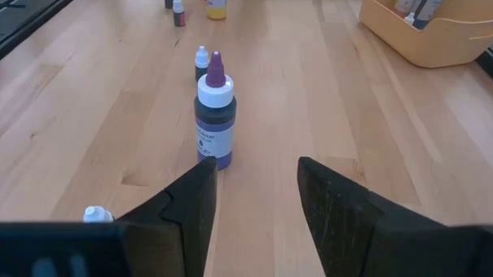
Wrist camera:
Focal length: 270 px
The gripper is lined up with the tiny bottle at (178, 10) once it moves 9.9 centimeters to the left and 8.4 centimeters up.
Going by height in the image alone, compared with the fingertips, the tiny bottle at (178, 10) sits higher.
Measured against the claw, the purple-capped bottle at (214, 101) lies left.
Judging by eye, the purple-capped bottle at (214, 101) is 19.6 centimeters from the camera.
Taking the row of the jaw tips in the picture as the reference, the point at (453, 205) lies below it.
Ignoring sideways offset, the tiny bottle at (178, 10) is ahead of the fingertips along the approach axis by 36.8 centimeters.
